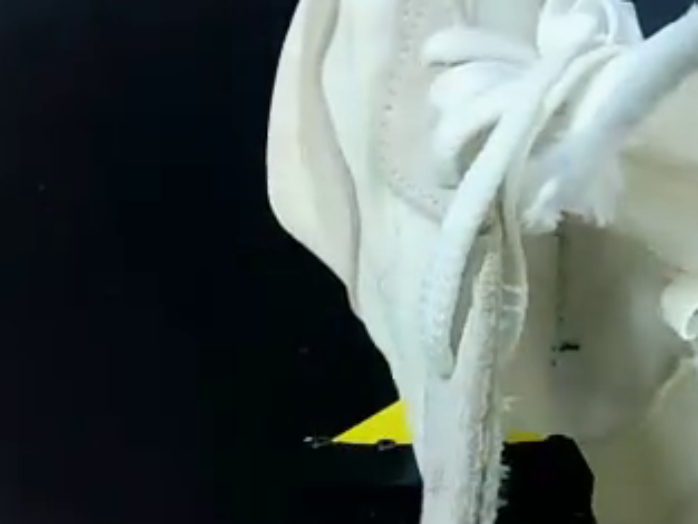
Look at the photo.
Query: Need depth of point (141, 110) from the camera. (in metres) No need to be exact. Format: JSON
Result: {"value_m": 0.19}
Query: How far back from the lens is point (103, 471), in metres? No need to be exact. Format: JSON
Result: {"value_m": 0.18}
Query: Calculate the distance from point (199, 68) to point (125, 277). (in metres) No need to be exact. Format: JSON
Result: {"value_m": 0.10}
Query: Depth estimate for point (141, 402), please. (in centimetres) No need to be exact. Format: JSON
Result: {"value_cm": 19}
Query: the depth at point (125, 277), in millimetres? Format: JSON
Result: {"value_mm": 187}
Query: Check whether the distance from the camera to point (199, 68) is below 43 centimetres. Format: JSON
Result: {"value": true}
